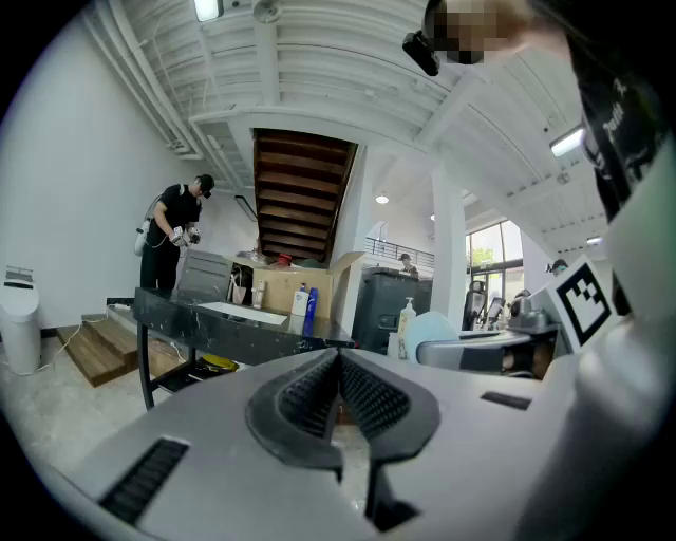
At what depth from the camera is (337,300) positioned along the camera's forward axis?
4.836ft

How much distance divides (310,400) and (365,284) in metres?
1.509

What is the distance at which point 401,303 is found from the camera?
4.836 ft

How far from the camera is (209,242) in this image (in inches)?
116.21

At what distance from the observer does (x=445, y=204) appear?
1.425m

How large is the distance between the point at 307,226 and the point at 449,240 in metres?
2.230

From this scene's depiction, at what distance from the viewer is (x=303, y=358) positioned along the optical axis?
0.299ft

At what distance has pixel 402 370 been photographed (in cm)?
7.2

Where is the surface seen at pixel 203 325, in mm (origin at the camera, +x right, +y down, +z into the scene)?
(-498, 207, 467)

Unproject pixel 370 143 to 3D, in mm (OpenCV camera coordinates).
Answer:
(361, -1439, 1509)

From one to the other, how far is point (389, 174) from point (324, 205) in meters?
1.059

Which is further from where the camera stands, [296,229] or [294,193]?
[296,229]

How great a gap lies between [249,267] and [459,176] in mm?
2606

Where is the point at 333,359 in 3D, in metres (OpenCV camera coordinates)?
(-0.003, 0.059, 0.096)

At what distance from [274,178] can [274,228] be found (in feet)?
3.010

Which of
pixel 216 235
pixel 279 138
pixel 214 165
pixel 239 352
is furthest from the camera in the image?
pixel 216 235

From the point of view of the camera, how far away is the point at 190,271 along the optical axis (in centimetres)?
110.5

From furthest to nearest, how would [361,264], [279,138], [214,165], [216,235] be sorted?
[216,235], [214,165], [279,138], [361,264]

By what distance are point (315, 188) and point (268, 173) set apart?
0.741 m

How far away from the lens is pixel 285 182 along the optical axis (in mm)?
2070

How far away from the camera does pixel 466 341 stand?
0.357 ft

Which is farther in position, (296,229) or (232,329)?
(296,229)
